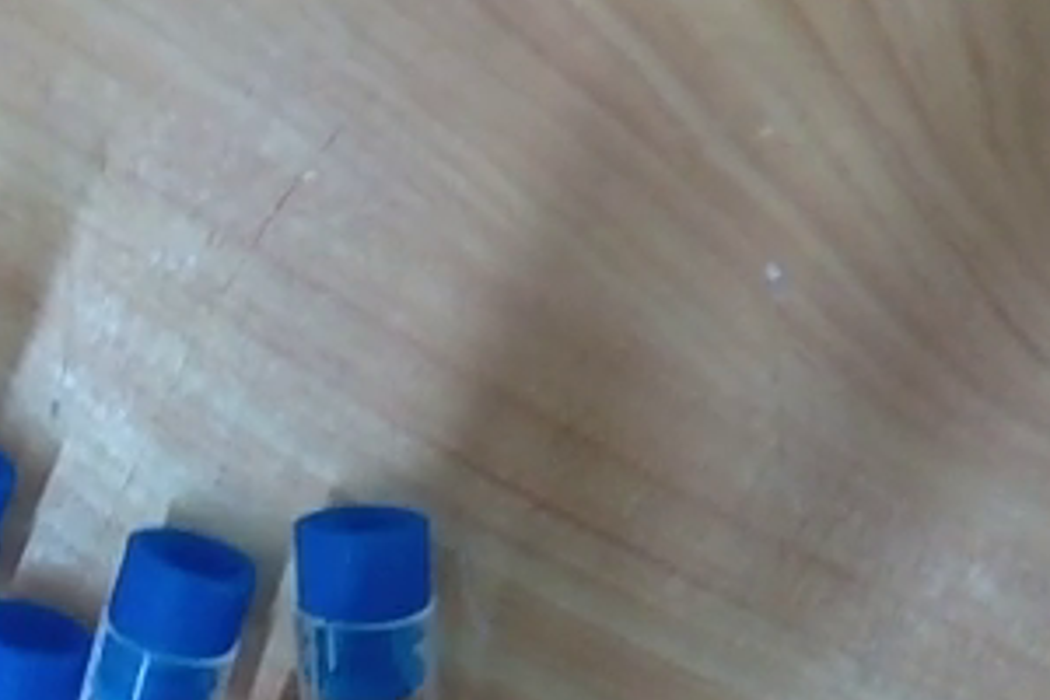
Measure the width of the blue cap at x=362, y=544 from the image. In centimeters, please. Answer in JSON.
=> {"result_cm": 1.2}
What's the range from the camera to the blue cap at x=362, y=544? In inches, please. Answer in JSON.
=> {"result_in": 5.5}
